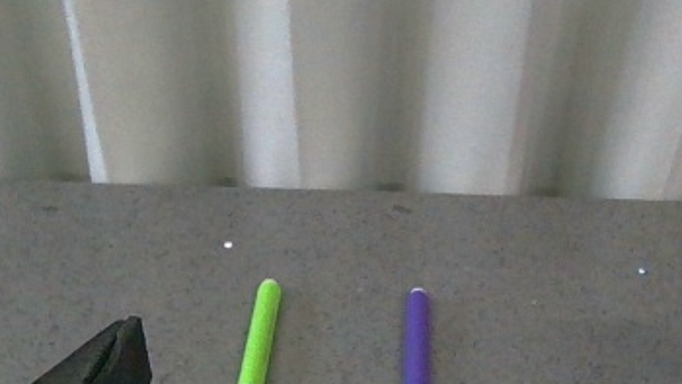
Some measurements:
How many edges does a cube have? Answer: A cube has 12 edges.
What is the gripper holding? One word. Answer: Nothing
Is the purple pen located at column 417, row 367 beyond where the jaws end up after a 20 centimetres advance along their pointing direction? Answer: yes
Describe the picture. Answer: A green stick-like object and a purple one lie on a speckled grey surface in front of a pale curtain, with a dark gripper tip at the lower left.
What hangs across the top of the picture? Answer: A pale curtain
